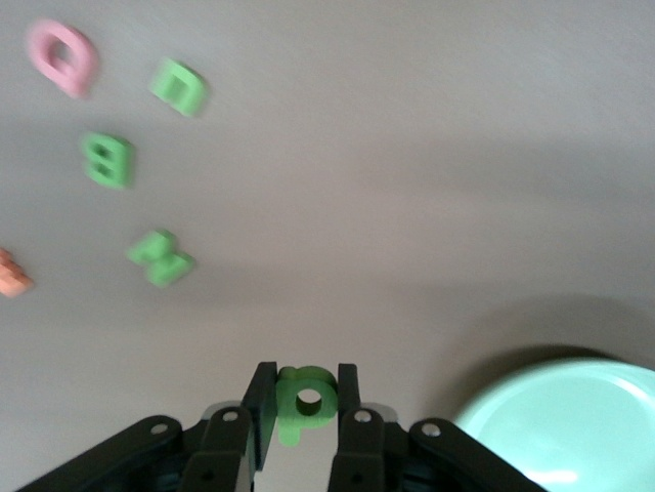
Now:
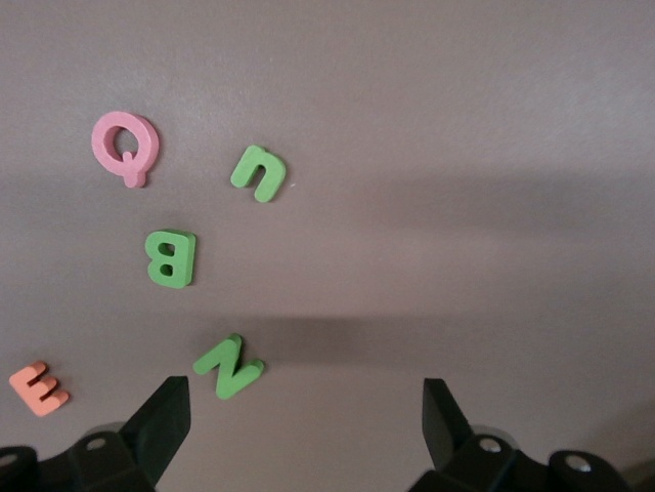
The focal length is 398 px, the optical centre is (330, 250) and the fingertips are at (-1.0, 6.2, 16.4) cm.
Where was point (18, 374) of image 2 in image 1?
out of view
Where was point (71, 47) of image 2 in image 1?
out of view
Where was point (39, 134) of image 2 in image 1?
out of view
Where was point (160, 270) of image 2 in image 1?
[98, 170]
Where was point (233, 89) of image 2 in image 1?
[155, 7]
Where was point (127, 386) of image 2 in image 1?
[77, 275]
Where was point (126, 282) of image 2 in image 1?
[69, 179]
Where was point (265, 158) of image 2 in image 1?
[183, 73]
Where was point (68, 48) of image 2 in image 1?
out of view
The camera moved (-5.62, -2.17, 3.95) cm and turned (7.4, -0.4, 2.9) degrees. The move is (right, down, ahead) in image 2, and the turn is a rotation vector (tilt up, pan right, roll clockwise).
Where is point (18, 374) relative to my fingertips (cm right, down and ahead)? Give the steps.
In image 1: out of view, so can't triangulate
Estimated depth ≈ 24.2 cm
Right of the camera ≈ -19.2 cm
Down from the camera ≈ 7.6 cm
Offset = (right, down, depth) − fingertips = (-19.2, 7.6, 24.2) − (-1.0, 6.2, 16.4) = (-18.2, 1.4, 7.8) cm
Between the fingers? no
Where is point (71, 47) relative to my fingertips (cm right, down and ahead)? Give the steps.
In image 1: out of view, so can't triangulate
Estimated depth ≈ 20.3 cm
Right of the camera ≈ -13.4 cm
Down from the camera ≈ -10.4 cm
Offset = (right, down, depth) − fingertips = (-13.4, -10.4, 20.3) − (-1.0, 6.2, 16.4) = (-12.4, -16.6, 3.9) cm
Between the fingers? no
